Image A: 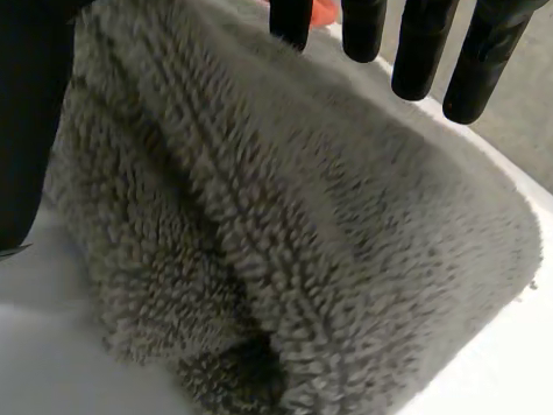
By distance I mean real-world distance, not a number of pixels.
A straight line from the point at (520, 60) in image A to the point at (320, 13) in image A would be 31 centimetres long.
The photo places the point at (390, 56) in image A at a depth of 80 centimetres.
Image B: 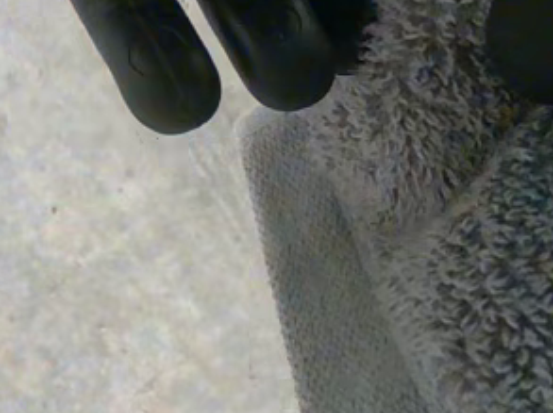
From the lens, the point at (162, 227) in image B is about 70 centimetres away.
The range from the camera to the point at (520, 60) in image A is 67 centimetres.
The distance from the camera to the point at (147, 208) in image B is 69 centimetres.
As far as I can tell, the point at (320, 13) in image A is 60 centimetres from the camera.
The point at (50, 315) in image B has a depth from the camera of 67 centimetres.
